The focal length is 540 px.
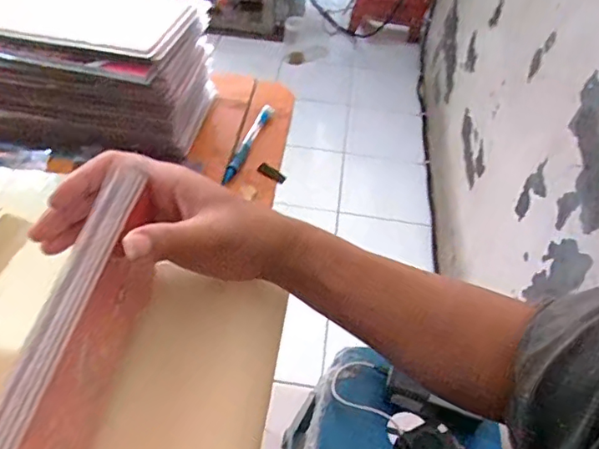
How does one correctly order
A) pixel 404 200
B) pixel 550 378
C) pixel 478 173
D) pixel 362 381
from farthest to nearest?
pixel 404 200 → pixel 478 173 → pixel 362 381 → pixel 550 378

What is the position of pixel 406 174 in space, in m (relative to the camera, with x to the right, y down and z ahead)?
(0.367, -0.171, 1.858)

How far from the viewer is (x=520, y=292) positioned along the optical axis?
97.0 centimetres

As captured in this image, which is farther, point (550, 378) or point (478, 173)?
point (478, 173)

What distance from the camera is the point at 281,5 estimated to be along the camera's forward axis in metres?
2.751

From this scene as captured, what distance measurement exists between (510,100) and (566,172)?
476mm

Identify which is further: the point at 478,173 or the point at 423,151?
the point at 423,151

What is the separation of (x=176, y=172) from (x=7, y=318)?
167mm

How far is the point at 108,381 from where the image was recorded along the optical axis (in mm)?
372

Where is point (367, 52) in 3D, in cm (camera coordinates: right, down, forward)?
(33.8, -86.5, 270.5)

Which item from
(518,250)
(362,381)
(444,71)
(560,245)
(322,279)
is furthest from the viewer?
(444,71)

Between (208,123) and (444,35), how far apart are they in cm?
161.5

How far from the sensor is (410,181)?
1845 millimetres

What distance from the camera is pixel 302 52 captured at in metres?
2.491

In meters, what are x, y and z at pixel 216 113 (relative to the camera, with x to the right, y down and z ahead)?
(-0.095, -0.127, 0.611)

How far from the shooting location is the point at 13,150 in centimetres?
51.9

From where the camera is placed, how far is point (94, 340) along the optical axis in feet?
1.207

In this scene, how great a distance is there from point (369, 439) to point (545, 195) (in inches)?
20.82

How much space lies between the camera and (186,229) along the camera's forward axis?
34.8cm

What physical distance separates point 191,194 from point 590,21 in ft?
2.267

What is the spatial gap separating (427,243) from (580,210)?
36.10 inches

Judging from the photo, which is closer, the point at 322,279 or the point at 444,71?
the point at 322,279

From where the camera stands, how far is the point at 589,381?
0.320 meters
